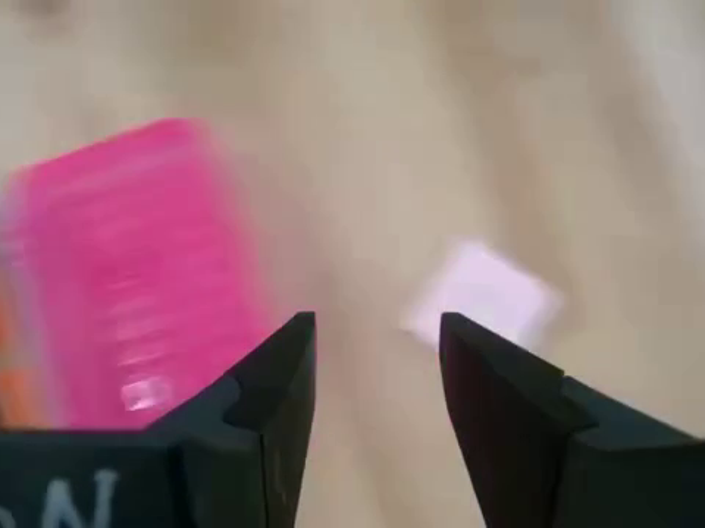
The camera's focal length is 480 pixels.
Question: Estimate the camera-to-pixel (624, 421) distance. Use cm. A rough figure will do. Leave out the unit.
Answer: 7

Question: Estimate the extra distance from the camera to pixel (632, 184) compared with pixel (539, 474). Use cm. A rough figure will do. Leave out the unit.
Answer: 28

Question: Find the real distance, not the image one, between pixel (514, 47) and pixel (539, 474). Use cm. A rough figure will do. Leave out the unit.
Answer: 35

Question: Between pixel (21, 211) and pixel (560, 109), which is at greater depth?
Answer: pixel (560, 109)

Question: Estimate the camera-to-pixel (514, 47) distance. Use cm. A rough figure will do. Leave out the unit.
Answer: 35

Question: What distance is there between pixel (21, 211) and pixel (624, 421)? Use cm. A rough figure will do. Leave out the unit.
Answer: 35

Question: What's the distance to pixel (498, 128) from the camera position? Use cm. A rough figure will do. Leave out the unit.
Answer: 34

